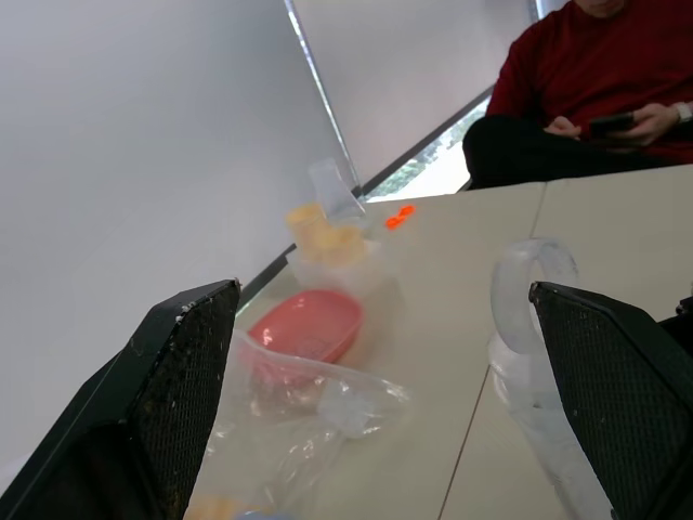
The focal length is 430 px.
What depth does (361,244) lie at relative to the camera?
53.0cm

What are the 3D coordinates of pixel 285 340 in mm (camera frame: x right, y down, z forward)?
(-68, 90, 485)

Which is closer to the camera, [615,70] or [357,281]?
[357,281]

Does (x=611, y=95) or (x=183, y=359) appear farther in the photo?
(x=611, y=95)

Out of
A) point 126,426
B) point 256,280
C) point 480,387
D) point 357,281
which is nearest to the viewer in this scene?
point 126,426

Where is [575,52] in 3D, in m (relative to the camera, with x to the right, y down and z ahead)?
(0.549, -0.499, 0.998)

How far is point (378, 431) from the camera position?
0.366 meters

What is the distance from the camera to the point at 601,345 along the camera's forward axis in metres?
0.076

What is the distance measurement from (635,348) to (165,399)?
74 mm

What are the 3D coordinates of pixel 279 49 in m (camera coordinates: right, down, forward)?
(-0.139, -0.452, 0.898)

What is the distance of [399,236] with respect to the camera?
0.653m

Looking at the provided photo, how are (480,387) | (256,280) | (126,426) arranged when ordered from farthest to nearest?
1. (256,280)
2. (480,387)
3. (126,426)

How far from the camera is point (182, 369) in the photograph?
0.229 ft

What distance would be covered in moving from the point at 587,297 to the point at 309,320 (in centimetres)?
43.5

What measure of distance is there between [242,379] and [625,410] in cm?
38.6

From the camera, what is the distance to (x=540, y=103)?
3.619 ft

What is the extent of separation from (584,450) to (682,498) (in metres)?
0.022

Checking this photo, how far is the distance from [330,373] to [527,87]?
1035 mm

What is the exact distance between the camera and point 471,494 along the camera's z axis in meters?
0.295

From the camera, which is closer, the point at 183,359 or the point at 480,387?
the point at 183,359

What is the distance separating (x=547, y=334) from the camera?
9.7 cm

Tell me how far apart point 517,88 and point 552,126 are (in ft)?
0.722

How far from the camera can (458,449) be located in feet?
1.074
